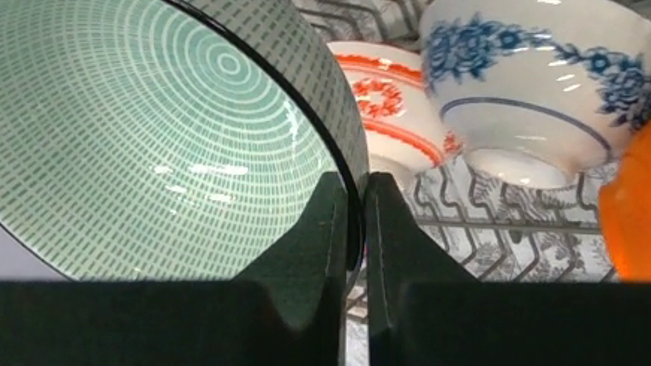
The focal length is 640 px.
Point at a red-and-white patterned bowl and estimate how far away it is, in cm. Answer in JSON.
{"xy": [390, 106], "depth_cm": 33.8}
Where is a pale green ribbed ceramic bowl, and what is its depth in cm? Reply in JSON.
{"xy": [126, 120], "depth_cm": 18.5}
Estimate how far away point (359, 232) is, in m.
0.103
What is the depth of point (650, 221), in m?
0.224
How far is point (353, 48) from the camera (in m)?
0.344
